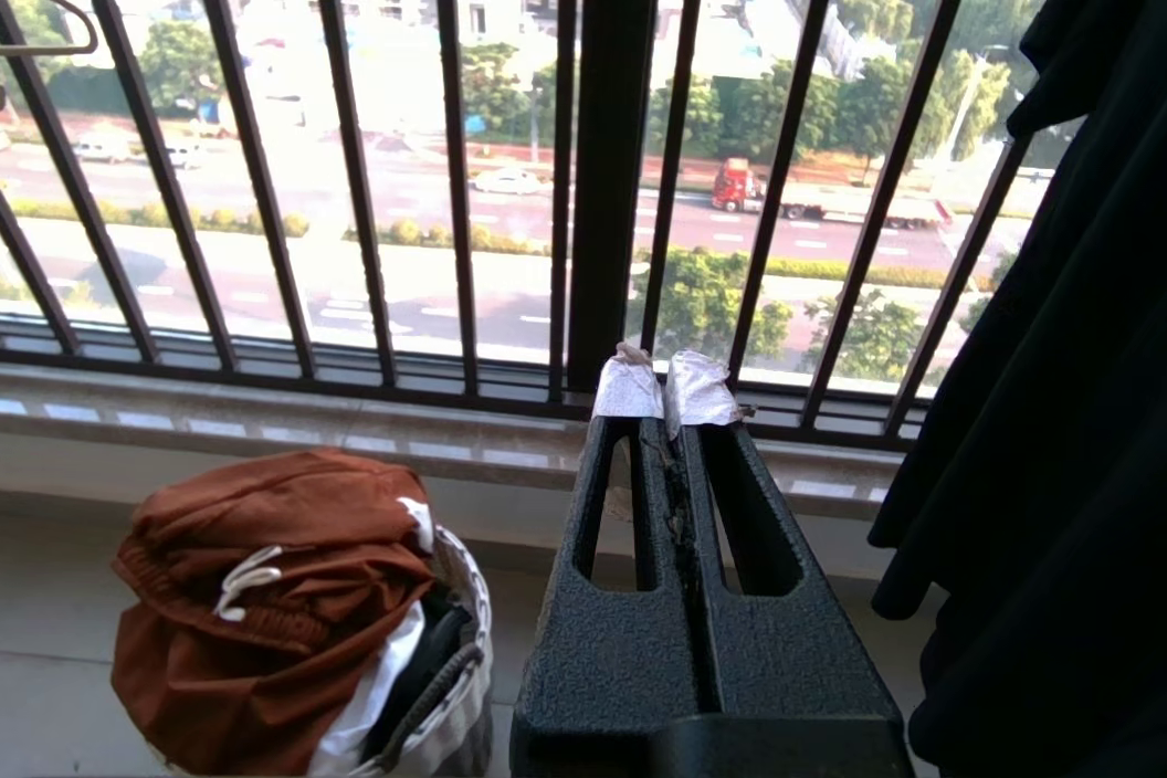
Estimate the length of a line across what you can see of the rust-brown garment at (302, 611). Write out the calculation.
Physical size ≈ 27.1 cm
Opposite edges: (125, 611), (405, 611)
Size in pixels = 405 - 125 = 280 px
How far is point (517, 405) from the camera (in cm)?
109.6
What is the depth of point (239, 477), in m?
0.720
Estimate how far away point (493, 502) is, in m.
1.143
